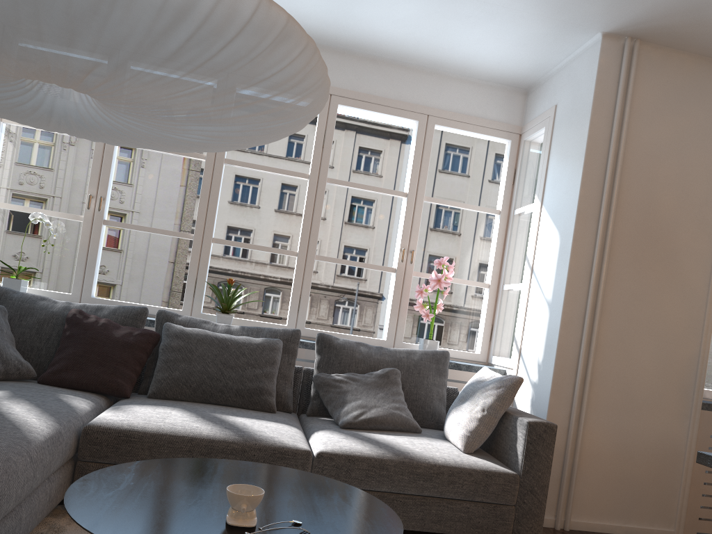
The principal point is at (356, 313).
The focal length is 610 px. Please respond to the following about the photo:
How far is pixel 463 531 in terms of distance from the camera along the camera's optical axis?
9.04 ft

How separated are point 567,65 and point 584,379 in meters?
1.96

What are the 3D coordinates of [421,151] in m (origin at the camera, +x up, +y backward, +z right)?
(1.12, -4.27, 0.45)

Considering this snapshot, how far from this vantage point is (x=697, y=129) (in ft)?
11.7

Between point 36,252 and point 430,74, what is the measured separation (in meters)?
60.7

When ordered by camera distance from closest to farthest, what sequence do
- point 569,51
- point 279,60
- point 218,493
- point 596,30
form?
point 279,60, point 218,493, point 596,30, point 569,51

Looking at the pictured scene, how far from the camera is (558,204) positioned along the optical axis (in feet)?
12.1

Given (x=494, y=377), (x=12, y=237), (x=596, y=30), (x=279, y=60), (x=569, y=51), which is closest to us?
(x=279, y=60)

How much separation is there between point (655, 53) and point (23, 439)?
3.71m

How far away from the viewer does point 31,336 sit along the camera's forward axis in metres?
3.19

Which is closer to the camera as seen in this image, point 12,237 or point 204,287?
point 204,287

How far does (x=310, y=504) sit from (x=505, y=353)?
27.9 meters

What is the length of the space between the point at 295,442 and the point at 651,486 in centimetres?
219

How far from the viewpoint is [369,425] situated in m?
3.11

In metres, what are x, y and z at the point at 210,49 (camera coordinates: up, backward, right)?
(0.57, -1.34, -0.32)

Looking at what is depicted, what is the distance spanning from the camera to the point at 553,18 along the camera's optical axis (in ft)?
11.1

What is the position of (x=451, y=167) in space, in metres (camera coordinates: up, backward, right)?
(12.79, -54.13, 8.42)

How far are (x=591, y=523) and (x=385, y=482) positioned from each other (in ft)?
4.94

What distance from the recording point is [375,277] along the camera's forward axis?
57.3 m

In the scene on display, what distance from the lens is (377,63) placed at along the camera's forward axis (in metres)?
4.22

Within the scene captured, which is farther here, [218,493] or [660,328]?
[660,328]

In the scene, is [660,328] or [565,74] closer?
[660,328]

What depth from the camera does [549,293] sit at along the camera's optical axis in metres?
3.62
